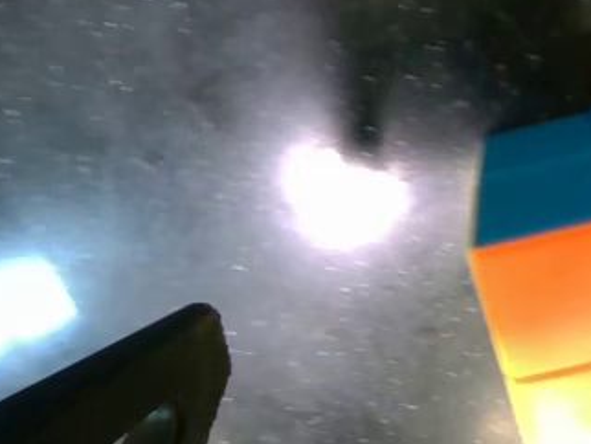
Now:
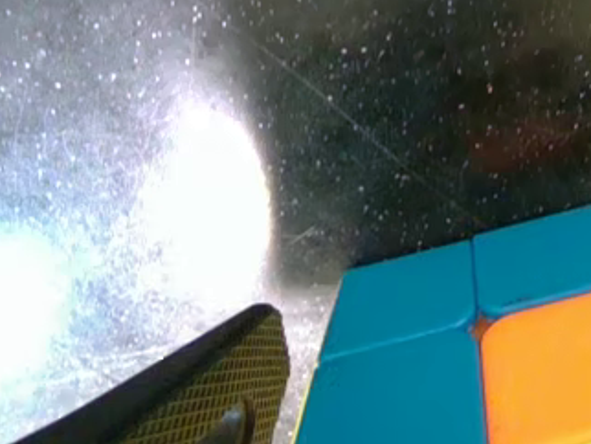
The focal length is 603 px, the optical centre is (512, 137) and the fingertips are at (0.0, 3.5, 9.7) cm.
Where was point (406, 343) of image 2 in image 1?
[549, 165]
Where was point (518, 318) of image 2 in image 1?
out of view
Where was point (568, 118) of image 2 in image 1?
out of view
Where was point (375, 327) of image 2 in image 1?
[520, 160]
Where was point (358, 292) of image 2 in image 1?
[501, 145]
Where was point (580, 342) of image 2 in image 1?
out of view
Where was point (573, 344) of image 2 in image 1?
out of view
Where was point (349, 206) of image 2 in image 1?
[489, 82]
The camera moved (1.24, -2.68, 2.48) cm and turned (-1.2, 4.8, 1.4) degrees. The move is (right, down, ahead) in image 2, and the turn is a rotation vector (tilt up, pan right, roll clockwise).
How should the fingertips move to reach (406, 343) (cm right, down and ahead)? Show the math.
Same point in image 1: (549, 165)
Lens distortion: small
Without the rotation = (549, 165) rotated by (1.2, -4.8, -1.4) degrees = (499, 152)
Shift in y = 152 - 343 = -191 px
Pixels from centre = 152 - 137 = 15 px
Depth = (focal length * move down - pixels from centre * move ahead) / shift = (603 * (-2.68) - 15 * 2.48) / (-191) = (-1616.04 - 37.2) / (-191) = -1653.24 / (-191) = 8.7 cm
Right of the camera = (x - centre x) * depth / focal length = (406 - 512) * 8.7 / 603 = -1.5 cm
Down from the camera = (y - centre y) * depth / focal length = (343 - 137) * 8.7 / 603 = 3.0 cm
Offset = (right, down, depth) - fingertips = (-1.5, 3.0, 8.7) - (0.0, 3.5, 9.7) = (-1.5, -0.5, -1.0) cm
Between the fingers? yes
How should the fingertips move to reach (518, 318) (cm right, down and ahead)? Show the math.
Same point in image 1: out of view, so can't triangulate
Depth by eye ~ 8.5 cm
Right of the camera = (x - centre x) * depth / focal length = (518 - 512) * 8.5 / 603 = 0.1 cm
Down from the camera = (y - centre y) * depth / focal length = (318 - 137) * 8.5 / 603 = 2.6 cm
Offset = (right, down, depth) - fingertips = (0.1, 2.6, 8.5) - (0.0, 3.5, 9.7) = (0.1, -0.9, -1.2) cm
Between the fingers? maybe
